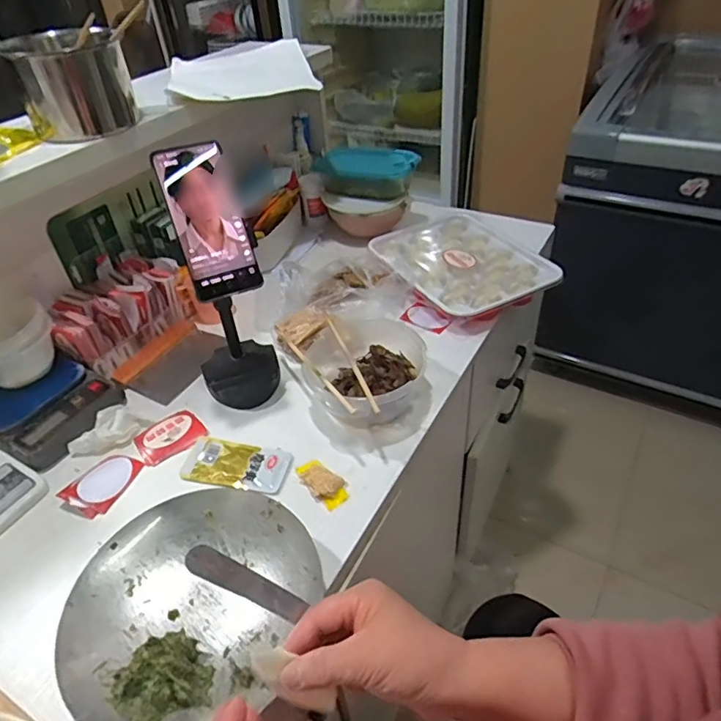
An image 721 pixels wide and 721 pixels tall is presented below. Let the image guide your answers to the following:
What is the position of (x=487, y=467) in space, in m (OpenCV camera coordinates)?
(0.368, 0.311, 1.549)

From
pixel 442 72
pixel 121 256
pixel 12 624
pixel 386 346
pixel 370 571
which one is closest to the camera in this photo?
pixel 12 624

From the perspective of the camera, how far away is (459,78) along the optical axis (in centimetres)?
158.8

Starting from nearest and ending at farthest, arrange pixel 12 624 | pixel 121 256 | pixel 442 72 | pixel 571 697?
pixel 571 697
pixel 12 624
pixel 121 256
pixel 442 72

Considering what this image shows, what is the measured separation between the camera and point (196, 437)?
2.171 feet

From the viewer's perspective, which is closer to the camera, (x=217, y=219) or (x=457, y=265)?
(x=217, y=219)

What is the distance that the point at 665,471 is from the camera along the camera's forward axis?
5.793 feet

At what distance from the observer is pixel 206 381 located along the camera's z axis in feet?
2.406

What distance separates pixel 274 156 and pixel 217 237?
58.7 cm

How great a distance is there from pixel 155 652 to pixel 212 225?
0.406 metres

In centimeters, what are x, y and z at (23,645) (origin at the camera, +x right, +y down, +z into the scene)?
(-32.0, 27.0, 50.8)

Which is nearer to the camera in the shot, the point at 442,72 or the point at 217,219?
the point at 217,219

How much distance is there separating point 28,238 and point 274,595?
61.8 cm

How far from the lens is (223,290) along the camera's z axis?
1.891ft

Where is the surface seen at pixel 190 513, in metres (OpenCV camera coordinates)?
(-0.176, 0.158, 0.552)

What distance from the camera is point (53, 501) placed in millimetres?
608

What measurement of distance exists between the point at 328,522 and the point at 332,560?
0.140ft

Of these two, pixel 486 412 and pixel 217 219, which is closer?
pixel 217 219

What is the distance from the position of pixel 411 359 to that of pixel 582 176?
0.953 m

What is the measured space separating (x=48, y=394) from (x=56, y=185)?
0.919 feet

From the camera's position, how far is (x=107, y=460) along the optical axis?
64.0 cm

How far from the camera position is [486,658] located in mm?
353

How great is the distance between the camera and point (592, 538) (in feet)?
5.963
